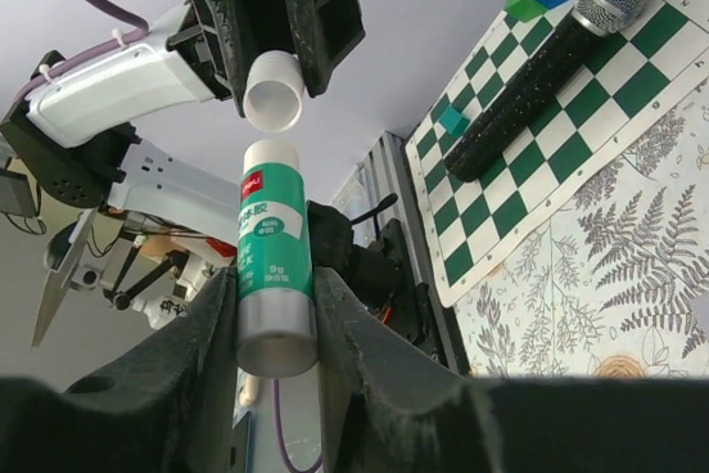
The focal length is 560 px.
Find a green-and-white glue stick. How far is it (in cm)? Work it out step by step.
Pixel: (271, 239)
Endpoints: (236, 258), (311, 258)
Span in the image = 311 − 236 = 75 px
True span ≈ 1.9 cm
Distance from the camera = focal length × true span / span in the image = 560 × 1.9 / 75 = 14.2 cm
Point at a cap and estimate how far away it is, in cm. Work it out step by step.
Pixel: (275, 90)
Endpoints: (245, 86), (305, 97)
Span in the image = √((305 − 245)² + (97 − 86)²) = 61 px
True span ≈ 1.9 cm
Distance from the camera = focal length × true span / span in the image = 560 × 1.9 / 61 = 17.4 cm
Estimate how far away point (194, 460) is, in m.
0.073
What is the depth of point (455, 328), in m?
0.531
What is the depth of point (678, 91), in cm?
39.8
